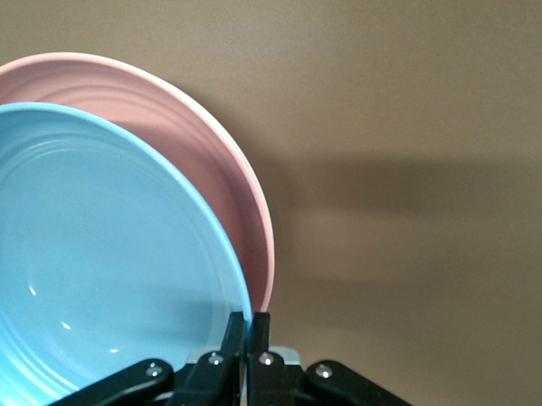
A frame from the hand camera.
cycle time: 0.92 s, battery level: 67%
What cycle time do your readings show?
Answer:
The cycle time is 0.92 s.
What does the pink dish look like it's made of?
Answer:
Glazed ceramic, it seems
The point at (1, 343) closer than 370 millimetres to the lens?
Answer:
yes
Compute the depth of the pink plate seen at (209, 161) in camera coordinates.
Answer:
192 millimetres
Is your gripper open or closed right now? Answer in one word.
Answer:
Closed
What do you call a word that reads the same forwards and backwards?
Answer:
A word that reads the same in both directions is called a palindrome.
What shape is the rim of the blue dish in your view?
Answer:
Round, like a circle
What is the distance between the camera and the point at (504, 87)?
Answer:
176 millimetres
